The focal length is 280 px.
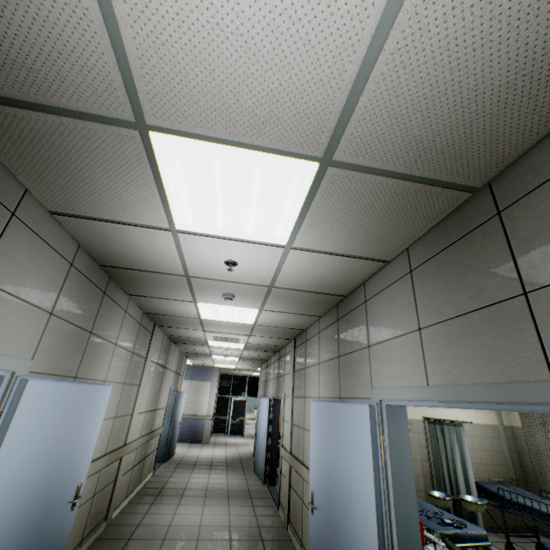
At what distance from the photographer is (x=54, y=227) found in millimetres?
2334

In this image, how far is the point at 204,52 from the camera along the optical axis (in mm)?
1111

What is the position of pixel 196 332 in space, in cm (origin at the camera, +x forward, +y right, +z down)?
(618, -177, 128)

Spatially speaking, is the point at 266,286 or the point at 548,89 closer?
the point at 548,89

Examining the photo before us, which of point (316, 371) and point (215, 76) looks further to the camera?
point (316, 371)

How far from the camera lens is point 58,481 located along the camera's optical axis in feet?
8.48

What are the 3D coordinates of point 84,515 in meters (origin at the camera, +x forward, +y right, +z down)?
(3.63, -2.51, 3.17)

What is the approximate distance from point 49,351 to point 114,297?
125 cm

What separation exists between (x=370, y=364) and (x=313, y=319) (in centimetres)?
187

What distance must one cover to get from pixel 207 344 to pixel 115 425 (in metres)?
3.43

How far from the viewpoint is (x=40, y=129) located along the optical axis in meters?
1.50

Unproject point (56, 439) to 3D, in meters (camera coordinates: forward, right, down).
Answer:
(2.50, -1.99, 1.49)

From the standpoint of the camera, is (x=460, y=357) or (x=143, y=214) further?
(x=143, y=214)

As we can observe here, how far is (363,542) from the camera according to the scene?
2250 mm

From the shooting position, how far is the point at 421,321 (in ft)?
6.84

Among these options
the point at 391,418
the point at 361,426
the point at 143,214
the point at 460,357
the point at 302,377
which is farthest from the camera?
the point at 302,377

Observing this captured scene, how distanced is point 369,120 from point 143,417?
6.64m

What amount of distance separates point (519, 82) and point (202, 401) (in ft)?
47.3

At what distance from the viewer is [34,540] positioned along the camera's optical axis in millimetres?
2350

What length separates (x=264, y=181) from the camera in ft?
5.74

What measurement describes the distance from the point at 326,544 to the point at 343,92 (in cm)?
388

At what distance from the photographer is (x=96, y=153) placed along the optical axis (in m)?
1.63

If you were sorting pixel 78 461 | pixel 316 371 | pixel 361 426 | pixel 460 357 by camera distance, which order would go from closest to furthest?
pixel 460 357
pixel 361 426
pixel 78 461
pixel 316 371
